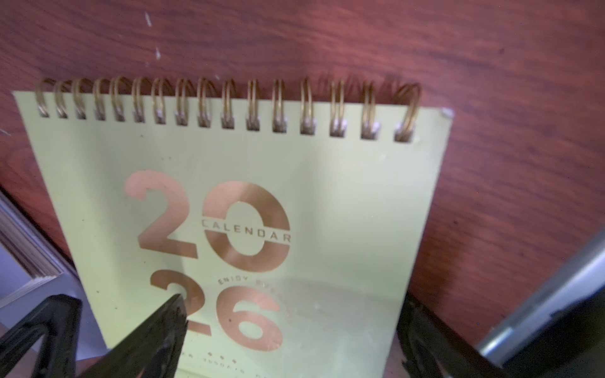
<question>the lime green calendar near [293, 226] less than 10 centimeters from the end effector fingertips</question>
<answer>Yes.</answer>
